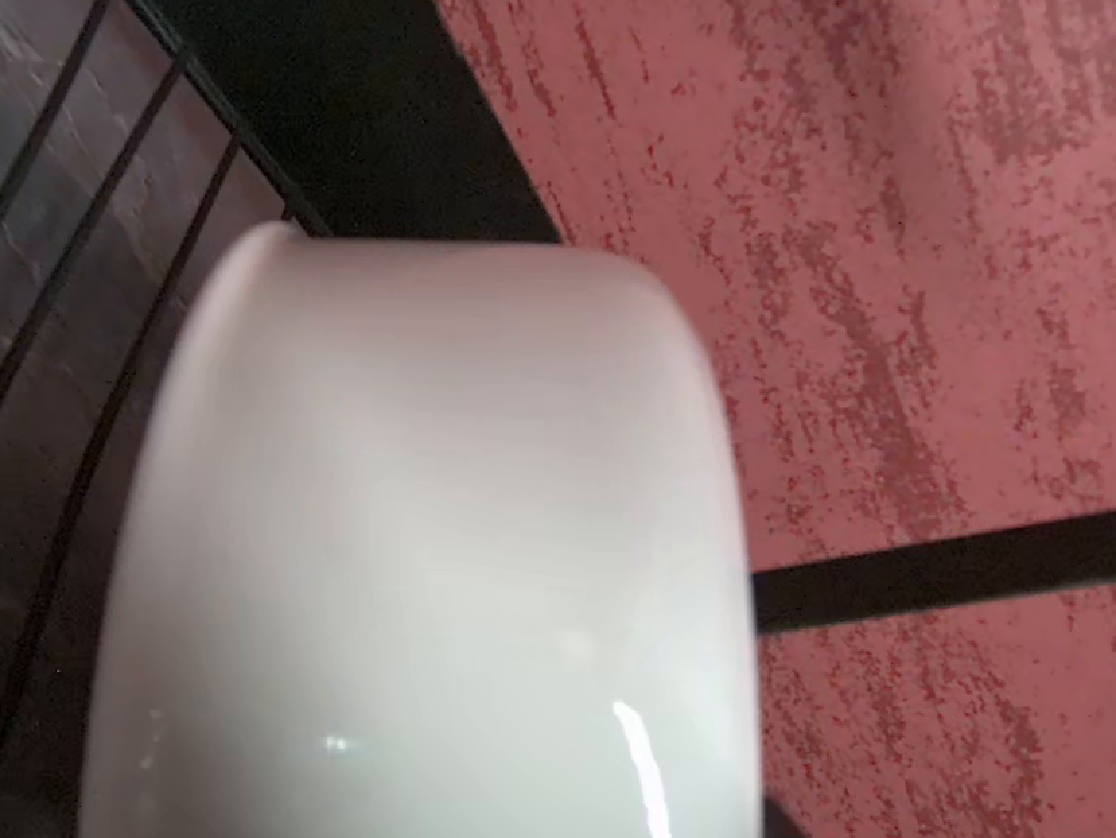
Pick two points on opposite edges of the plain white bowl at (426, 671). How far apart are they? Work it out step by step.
True size ~ 5.2 cm
Edges: (92, 696), (758, 696)
Size in pixels = 758 - 92 = 666 px
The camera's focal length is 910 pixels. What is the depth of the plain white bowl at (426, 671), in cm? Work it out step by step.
Distance from the camera = focal length * true size / size in pixels = 910 * 5.2 / 666 = 7.1 cm
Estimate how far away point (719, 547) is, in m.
0.073
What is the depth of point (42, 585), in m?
0.140
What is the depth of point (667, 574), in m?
0.071
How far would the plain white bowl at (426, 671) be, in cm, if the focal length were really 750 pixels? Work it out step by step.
Distance from the camera = focal length * true size / size in pixels = 750 * 5.2 / 666 = 5.9 cm
